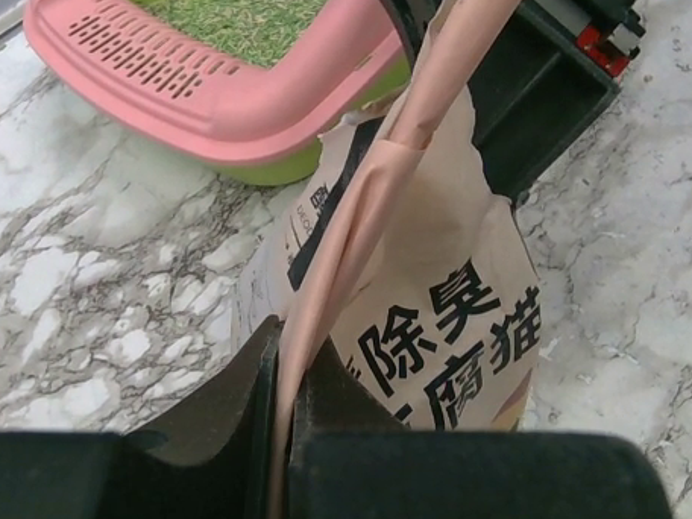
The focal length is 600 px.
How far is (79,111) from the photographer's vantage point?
0.490m

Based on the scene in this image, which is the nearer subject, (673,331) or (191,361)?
(673,331)

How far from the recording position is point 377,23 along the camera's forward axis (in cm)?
35.2

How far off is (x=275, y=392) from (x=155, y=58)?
0.338 meters

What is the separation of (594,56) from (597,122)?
9.08 inches

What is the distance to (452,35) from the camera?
0.373ft

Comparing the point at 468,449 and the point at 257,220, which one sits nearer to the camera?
the point at 468,449

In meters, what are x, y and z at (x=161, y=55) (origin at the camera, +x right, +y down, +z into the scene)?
(-0.120, -0.132, 0.378)

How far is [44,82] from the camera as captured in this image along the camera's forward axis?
1.675ft

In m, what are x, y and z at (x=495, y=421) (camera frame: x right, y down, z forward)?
(0.053, 0.058, 0.215)

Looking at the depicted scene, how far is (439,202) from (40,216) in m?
0.394

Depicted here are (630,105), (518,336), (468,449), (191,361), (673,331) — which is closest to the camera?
(468,449)

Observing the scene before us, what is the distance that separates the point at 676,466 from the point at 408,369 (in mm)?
229

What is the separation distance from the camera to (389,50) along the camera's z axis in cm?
35.9

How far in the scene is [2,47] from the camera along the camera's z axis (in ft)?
1.764

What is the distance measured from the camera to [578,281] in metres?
0.371

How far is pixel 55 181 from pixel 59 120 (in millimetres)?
61

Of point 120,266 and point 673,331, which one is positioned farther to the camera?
point 120,266

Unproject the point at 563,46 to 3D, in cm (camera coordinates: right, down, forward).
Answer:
(7.1, -7.0, 19.7)

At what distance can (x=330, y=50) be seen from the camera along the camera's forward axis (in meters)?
0.341

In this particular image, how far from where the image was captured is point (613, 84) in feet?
0.650

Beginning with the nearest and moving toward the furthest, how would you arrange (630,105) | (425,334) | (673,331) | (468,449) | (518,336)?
(468,449) → (425,334) → (518,336) → (673,331) → (630,105)

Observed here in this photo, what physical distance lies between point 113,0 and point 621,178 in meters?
0.371
